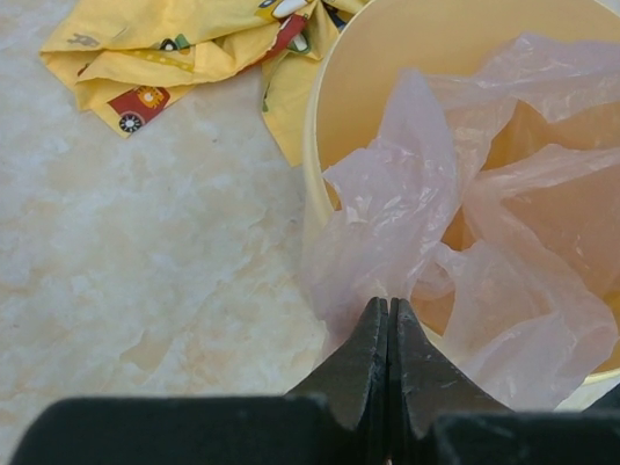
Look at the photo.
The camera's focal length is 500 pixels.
dist the spot at pixel (81, 173) to the spot at pixel (246, 125) (cm) = 15.1
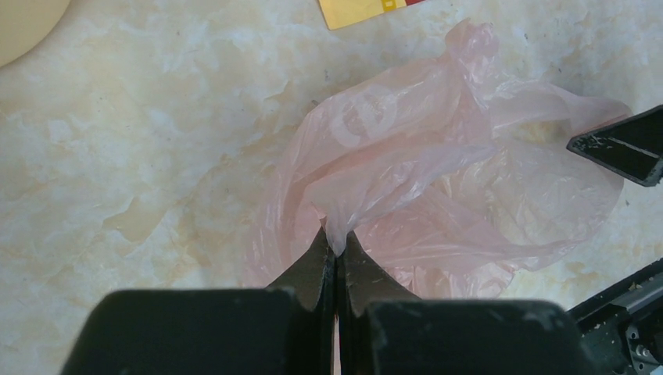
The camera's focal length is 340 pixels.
dist the spot at pixel (29, 248) to the spot at pixel (142, 155) (cm) = 9.6
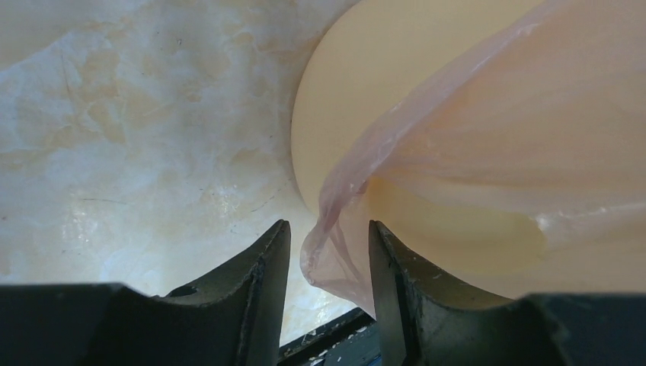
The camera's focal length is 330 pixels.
dist the spot at pixel (470, 120) to the spot at pixel (193, 190) (cm) = 16.4
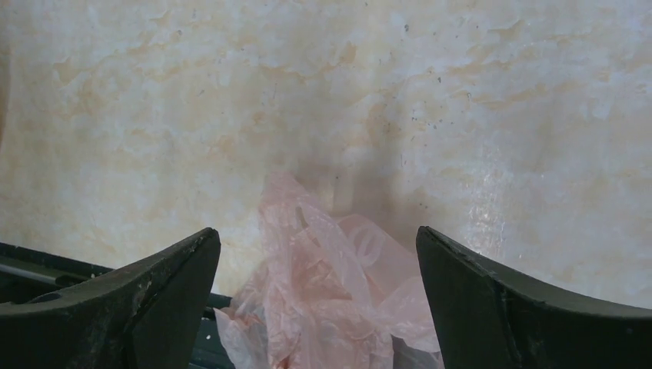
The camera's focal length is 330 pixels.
dist the spot at pixel (355, 90) to the spot at pixel (155, 346) (cm) = 27.9
